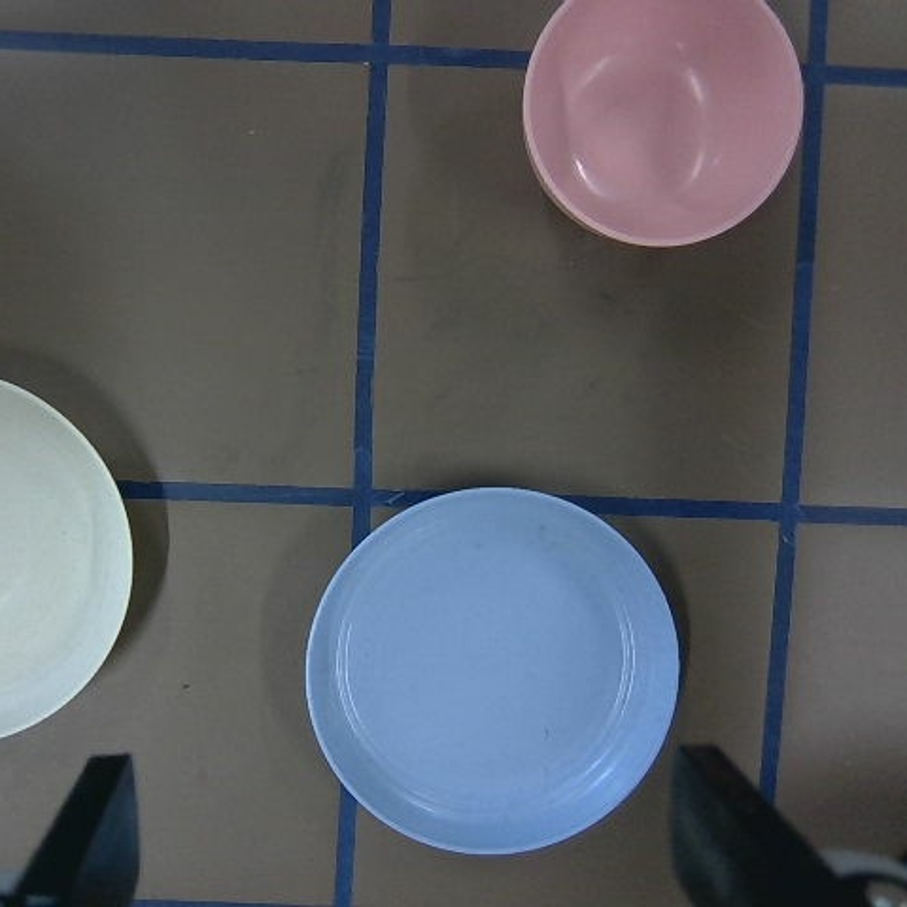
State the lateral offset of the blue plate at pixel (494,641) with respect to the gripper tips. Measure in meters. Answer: 0.077 m to the right or so.
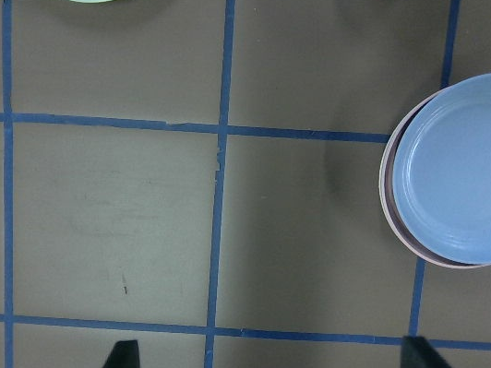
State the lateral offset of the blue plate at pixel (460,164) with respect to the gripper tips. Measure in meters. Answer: 0.241 m to the right or so.
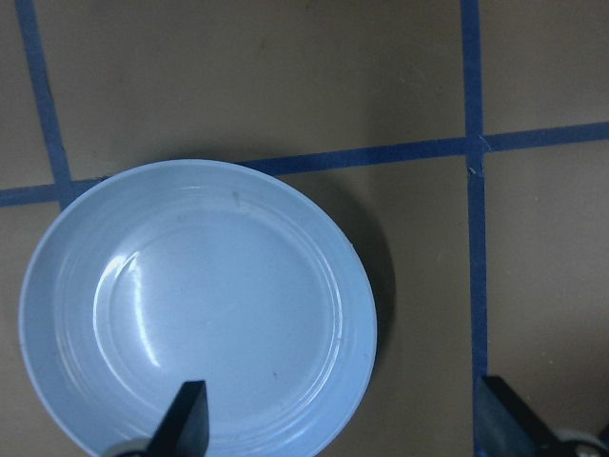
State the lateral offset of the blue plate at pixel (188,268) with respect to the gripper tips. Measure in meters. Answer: 0.082 m to the left or so.
